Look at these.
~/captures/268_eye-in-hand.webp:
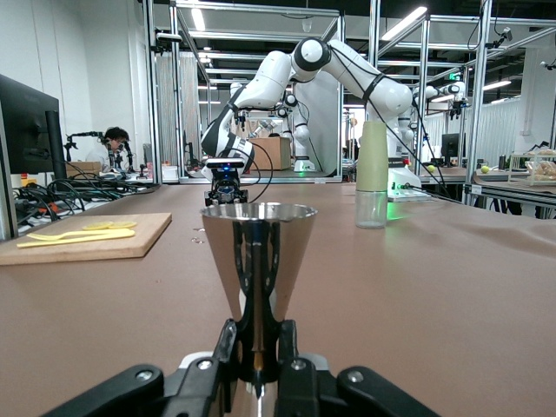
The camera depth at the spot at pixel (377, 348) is 28.4 cm.
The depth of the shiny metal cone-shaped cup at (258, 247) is 12.1 cm.
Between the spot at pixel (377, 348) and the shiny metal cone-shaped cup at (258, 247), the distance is 21.3 cm.
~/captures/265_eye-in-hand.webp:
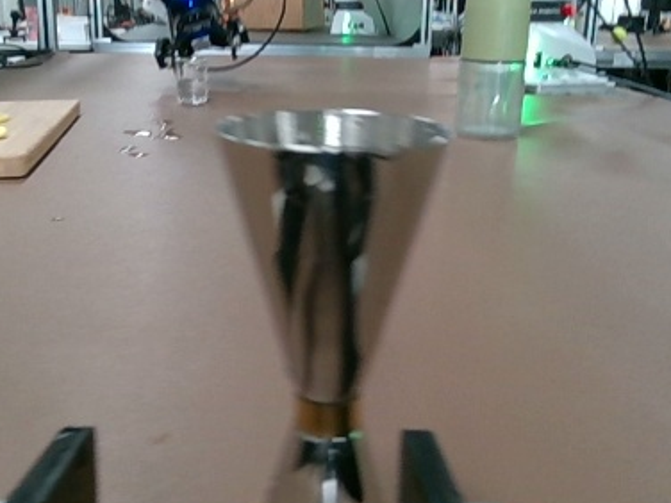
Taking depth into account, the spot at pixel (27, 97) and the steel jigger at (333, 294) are 98.5 cm apart.
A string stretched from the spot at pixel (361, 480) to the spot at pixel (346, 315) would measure 7.5 cm.
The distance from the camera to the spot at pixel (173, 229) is 43.1 cm.
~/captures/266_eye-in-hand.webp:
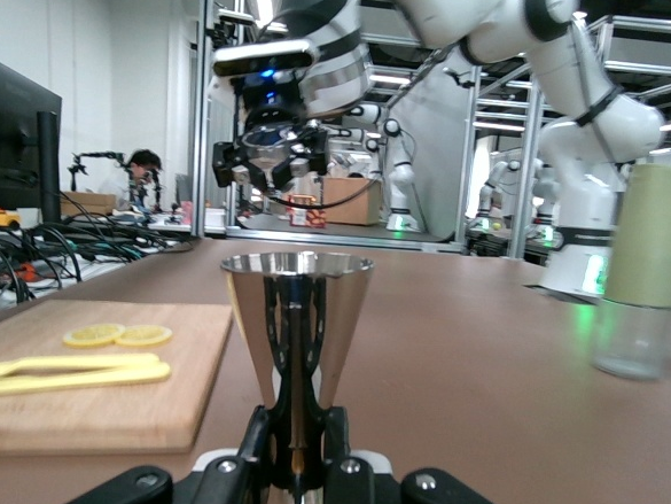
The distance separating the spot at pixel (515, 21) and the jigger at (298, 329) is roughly 63.0 cm.
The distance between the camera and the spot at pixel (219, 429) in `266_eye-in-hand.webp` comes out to 31.8 cm.
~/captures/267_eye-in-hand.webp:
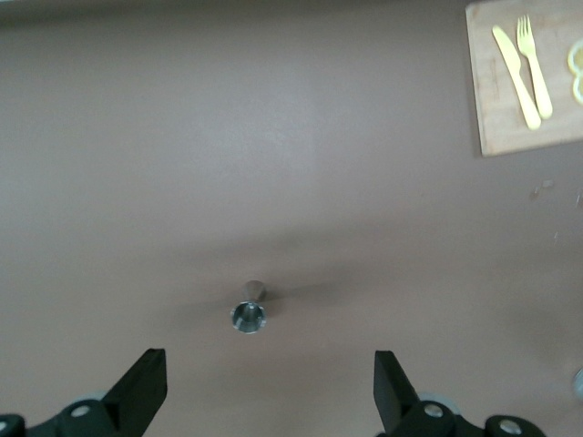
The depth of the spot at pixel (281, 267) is 60.8 cm.
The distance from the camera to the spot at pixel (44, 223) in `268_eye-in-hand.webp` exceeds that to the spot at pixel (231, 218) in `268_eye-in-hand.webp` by 68.6 cm.
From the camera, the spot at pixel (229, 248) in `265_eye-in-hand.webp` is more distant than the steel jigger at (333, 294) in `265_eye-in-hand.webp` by 25.7 cm.
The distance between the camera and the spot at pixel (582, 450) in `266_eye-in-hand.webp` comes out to 33.1 cm.
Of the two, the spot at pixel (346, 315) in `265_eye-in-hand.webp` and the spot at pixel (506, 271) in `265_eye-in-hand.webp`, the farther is the spot at pixel (506, 271) in `265_eye-in-hand.webp`.
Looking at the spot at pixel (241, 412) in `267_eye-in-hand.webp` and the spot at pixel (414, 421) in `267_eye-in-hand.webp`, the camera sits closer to the spot at pixel (414, 421) in `267_eye-in-hand.webp`.
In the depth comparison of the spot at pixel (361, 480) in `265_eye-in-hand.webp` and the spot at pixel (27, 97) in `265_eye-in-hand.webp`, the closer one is the spot at pixel (361, 480) in `265_eye-in-hand.webp`.
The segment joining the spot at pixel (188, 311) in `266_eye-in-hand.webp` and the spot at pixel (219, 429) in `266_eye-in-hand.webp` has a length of 26.9 cm.
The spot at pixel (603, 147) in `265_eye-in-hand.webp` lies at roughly 73.6 cm from the camera.
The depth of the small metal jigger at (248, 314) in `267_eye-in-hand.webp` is 51.8 cm.
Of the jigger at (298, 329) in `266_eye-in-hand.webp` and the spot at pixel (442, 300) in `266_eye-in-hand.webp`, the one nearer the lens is the jigger at (298, 329) in `266_eye-in-hand.webp`.
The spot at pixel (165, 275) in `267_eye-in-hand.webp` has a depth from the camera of 60.0 cm.
